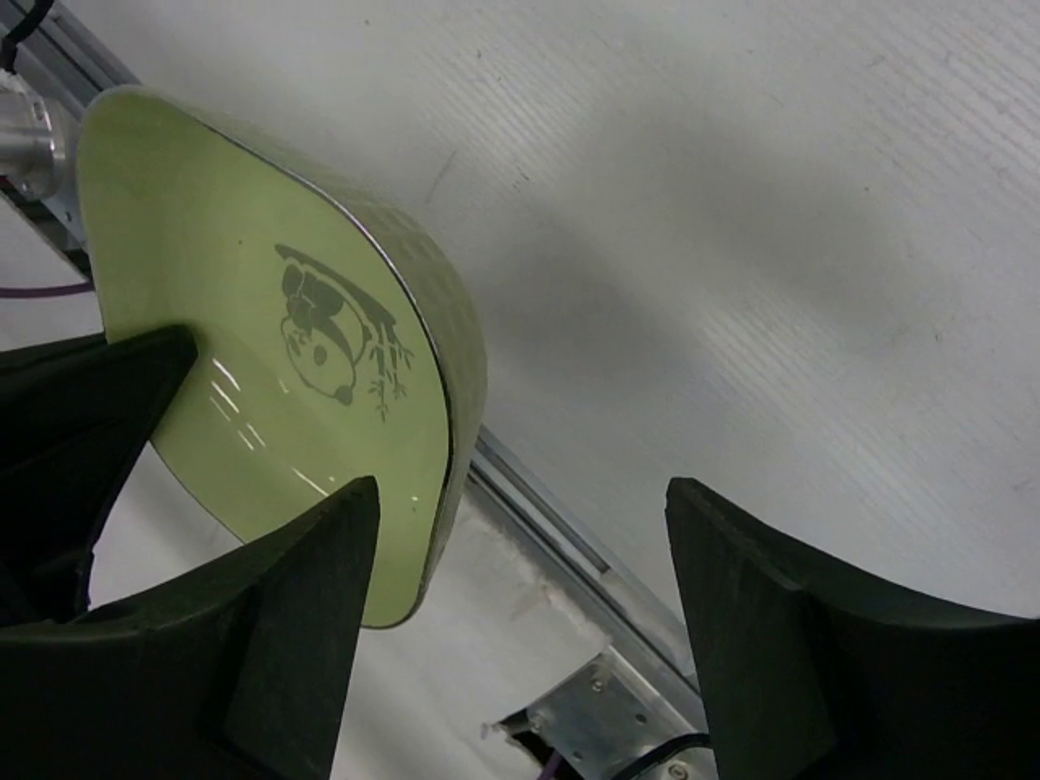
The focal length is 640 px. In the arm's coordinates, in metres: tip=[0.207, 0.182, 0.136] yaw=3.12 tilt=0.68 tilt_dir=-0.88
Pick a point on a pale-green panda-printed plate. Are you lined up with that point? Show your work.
Pale-green panda-printed plate: pixel (342, 369)
Spot straight below the gripper: (685, 341)
Error right in the image ≈ -0.076 m
Error up in the image ≈ 0.012 m (measured parallel to the ground, though from here the point appears below the landing spot)
Image right, in the arm's axes = (cos(yaw), sin(yaw)) = (cos(3.12), sin(3.12)) = (-1.000, 0.022)
Image up, in the arm's axes = (-sin(yaw), cos(yaw)) = (-0.022, -1.000)
Move = error right * image right + error up * image up = -0.076 * (-1.000, 0.022) + 0.012 * (-0.022, -1.000) = (0.076, -0.014) m
New position = tip + move = (0.207, 0.182) + (0.076, -0.014) = (0.283, 0.168) m
Distance to move = sqrt(0.076^2 + (-0.014)^2) = 0.077 m
Lined up (within 0.02 m)? 0.077 >= 0.02, so no
